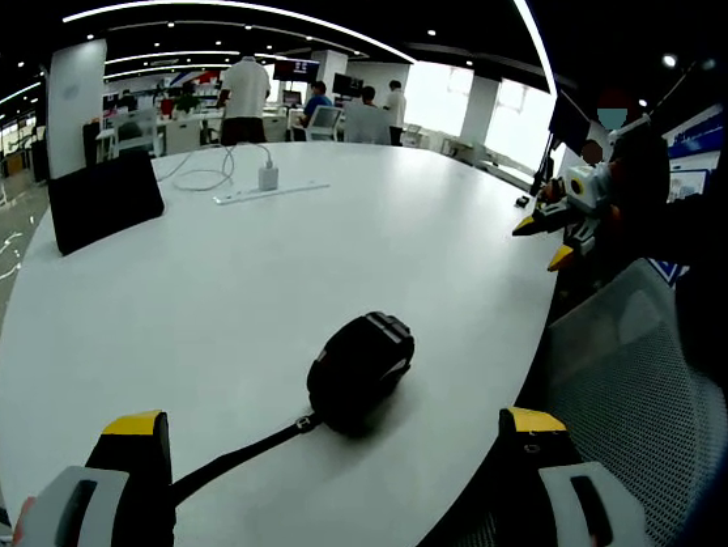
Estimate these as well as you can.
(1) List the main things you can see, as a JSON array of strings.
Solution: ["white table", "rounded black object with a strap", "black rectangular object", "white plug-like block", "white cable", "gripper fingers with yellow tips", "chairs", "people", "monitors", "windows", "ceiling lights"]
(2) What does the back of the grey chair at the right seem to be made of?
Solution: It seems to be made of woven mesh.
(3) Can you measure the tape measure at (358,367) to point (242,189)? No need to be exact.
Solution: 0.6 meters
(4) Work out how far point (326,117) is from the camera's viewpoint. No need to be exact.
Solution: 2.4 meters
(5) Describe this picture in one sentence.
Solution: A robot's gripper with yellow-tipped fingers is over a large white table in a busy office, with a rounded black object with a strap in front of it and people in the background.
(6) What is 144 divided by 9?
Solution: 144 divided by 9 is 16.
